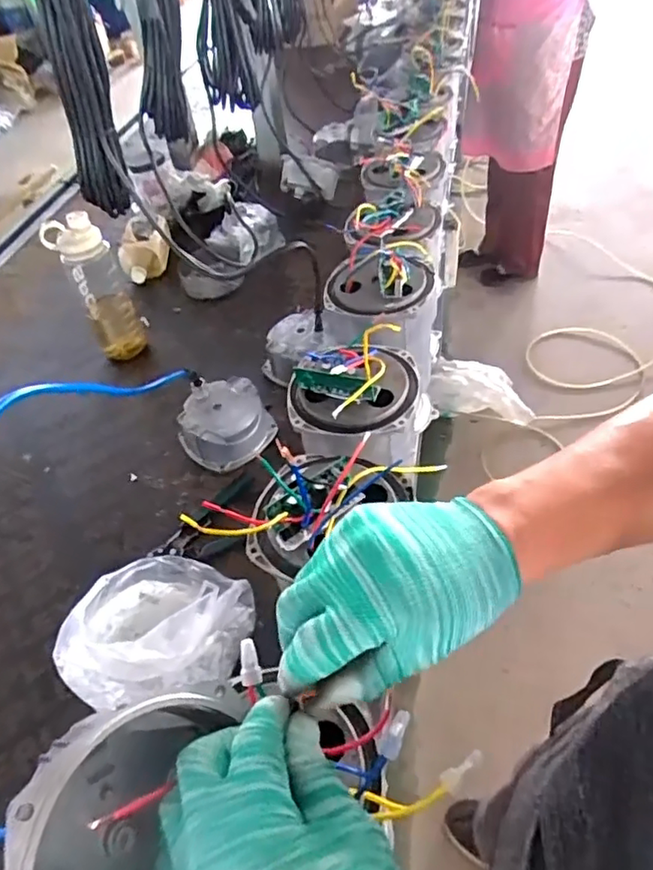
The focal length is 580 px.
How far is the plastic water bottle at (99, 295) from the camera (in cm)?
99.6
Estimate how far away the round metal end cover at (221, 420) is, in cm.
84.7
